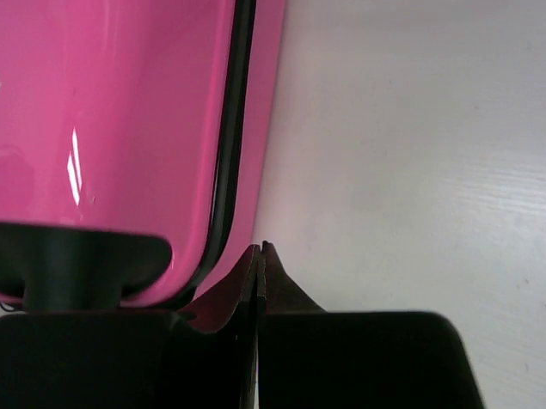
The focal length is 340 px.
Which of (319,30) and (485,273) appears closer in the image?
(485,273)

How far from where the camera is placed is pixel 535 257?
9.42 inches

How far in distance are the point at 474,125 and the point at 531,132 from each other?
0.039 m

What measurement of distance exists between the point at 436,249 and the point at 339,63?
198mm

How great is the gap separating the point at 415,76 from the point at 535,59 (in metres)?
0.086

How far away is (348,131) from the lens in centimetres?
31.9

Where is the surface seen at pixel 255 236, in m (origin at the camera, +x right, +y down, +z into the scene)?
(-0.017, 0.033, 0.346)

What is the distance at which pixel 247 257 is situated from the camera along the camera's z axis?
4.92 inches

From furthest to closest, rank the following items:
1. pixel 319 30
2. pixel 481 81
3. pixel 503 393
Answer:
pixel 319 30
pixel 481 81
pixel 503 393

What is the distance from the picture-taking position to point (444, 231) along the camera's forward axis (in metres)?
0.269

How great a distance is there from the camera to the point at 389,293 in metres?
0.280

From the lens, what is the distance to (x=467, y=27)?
0.286 meters

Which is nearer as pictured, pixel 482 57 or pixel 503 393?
pixel 503 393

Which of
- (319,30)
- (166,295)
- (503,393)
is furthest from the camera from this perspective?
(319,30)

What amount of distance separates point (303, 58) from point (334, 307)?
0.250m

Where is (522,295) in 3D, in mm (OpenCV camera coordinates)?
(178, 65, 239)

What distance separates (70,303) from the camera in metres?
0.165

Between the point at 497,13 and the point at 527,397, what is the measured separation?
11.56 inches

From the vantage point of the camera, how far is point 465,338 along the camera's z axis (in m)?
0.250

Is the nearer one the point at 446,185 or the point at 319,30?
the point at 446,185

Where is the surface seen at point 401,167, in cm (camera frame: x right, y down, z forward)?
(11.1, -3.1, 29.1)

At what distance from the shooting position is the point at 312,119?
0.338m

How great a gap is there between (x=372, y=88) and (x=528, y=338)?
0.234 m
